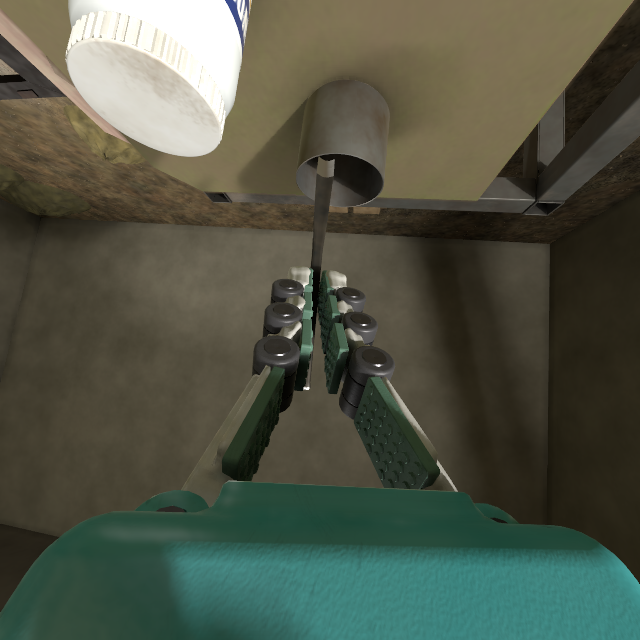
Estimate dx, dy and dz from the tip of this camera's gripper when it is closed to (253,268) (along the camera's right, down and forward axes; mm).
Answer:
(-562, -427, 2283)

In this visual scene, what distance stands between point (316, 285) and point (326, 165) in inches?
3.42

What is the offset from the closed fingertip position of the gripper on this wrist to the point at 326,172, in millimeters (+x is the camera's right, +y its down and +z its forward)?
(7, -88, 40)

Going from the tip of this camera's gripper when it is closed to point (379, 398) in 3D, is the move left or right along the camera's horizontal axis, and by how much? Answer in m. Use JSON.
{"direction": "right", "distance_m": 0.020}

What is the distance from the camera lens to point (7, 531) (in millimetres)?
2312

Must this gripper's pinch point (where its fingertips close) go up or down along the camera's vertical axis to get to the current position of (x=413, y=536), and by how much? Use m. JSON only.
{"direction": "down", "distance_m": 0.040}

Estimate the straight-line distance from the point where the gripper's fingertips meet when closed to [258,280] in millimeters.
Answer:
2342

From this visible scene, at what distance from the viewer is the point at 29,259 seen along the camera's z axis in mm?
2716

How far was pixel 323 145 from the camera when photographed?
25.4 cm

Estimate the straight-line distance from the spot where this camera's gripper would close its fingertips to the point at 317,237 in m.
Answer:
0.048

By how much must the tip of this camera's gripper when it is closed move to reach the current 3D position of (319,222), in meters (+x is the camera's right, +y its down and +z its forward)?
(0.002, -0.051, 0.029)

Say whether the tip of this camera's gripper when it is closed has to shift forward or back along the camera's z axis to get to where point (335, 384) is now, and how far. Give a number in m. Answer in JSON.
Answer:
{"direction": "back", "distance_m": 0.042}

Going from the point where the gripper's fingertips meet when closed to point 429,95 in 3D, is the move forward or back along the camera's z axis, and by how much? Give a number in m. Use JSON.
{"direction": "forward", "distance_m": 0.118}

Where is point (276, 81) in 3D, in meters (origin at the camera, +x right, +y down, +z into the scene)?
(-0.041, -0.225, 0.271)

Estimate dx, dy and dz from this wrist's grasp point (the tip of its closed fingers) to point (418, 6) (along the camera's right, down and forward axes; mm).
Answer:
(72, -211, 52)

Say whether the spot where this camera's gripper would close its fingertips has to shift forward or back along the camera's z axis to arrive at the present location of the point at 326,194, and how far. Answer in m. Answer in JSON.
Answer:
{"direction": "forward", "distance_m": 0.035}

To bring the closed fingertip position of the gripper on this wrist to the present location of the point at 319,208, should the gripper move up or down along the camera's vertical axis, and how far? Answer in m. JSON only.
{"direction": "up", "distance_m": 0.061}

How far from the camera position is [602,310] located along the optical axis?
1635 millimetres
